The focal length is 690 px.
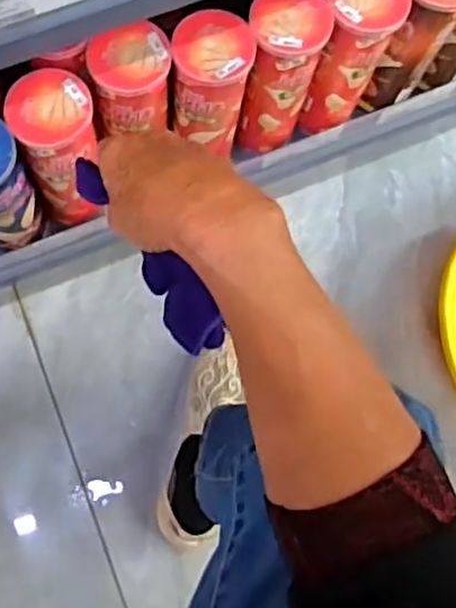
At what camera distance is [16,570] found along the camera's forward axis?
0.79 meters

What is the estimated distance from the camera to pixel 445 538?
310 millimetres

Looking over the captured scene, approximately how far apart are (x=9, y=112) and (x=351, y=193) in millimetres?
504

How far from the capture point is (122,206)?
14.17 inches

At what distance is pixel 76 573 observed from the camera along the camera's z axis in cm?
79.7

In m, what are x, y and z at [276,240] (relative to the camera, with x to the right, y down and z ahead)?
(0.022, -0.031, 0.325)

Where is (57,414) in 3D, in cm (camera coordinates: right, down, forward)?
(-20.3, 12.8, 82.3)

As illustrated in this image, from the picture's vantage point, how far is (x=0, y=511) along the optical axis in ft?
2.63

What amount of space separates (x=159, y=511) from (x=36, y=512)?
144mm

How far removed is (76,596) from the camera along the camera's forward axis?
2.597 ft

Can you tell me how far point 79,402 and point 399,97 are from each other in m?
0.50

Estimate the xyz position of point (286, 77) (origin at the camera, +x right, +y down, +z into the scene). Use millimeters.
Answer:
(52, -205, 607)

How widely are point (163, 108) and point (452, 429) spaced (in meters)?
0.50

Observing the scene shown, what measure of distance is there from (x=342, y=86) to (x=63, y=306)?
0.41 m

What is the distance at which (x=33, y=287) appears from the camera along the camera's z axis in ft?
2.70

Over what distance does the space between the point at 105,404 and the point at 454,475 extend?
40.3 centimetres

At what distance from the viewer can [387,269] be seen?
0.89 meters

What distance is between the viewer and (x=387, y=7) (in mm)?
586
